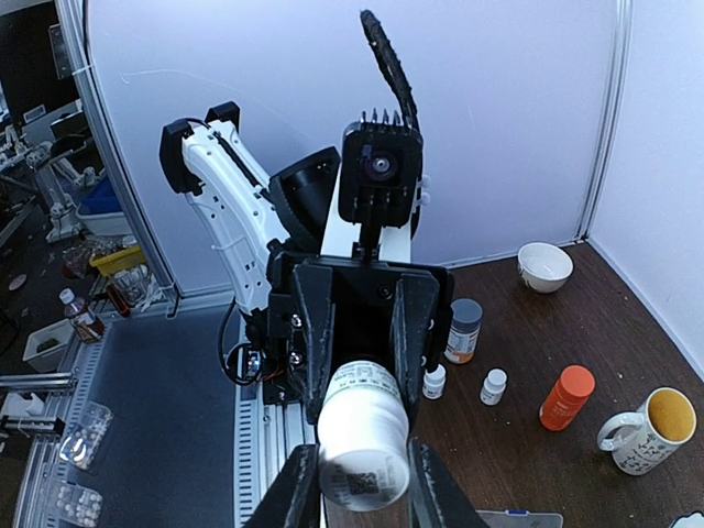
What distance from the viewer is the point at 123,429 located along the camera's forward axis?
1.707ft

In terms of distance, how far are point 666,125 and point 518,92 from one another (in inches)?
12.44

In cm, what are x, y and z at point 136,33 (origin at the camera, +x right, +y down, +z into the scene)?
(-35.6, -36.7, 45.1)

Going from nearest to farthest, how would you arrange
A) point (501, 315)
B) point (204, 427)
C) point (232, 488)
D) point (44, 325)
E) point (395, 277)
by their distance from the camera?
point (395, 277) < point (232, 488) < point (204, 427) < point (501, 315) < point (44, 325)

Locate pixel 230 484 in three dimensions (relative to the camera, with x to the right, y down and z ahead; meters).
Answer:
(-0.185, 0.325, 0.455)

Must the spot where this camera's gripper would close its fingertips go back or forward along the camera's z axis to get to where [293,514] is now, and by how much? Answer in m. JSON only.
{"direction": "back", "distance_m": 0.030}

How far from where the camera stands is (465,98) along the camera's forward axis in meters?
0.624

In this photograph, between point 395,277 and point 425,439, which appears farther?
point 425,439

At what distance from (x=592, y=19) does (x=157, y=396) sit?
3.636ft

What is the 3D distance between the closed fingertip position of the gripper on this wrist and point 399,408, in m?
0.020

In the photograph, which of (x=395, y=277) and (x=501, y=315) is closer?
(x=395, y=277)

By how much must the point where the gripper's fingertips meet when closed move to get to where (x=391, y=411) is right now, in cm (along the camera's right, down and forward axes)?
(0.8, -1.2, 0.8)

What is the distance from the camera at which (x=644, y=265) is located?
2.163ft

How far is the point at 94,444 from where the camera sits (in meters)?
0.485

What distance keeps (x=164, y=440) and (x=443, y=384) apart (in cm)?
46.3

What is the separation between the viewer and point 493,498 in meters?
0.413

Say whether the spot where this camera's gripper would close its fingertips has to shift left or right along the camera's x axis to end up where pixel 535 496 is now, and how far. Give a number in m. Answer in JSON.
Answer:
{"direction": "right", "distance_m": 0.243}

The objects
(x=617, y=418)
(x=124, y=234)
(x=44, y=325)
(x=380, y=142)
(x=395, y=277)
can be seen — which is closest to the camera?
(x=380, y=142)

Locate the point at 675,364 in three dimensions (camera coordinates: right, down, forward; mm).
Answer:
(605, 196, 510)

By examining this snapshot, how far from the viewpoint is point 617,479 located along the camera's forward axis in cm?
39.0

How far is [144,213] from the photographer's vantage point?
25.49 inches

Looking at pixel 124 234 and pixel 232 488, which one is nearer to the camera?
pixel 232 488

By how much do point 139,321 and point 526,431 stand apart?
789 millimetres

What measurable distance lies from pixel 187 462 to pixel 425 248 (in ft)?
2.063

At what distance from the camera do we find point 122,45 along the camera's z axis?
1.500 ft

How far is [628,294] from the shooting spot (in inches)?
26.12

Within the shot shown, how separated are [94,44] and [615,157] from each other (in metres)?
1.070
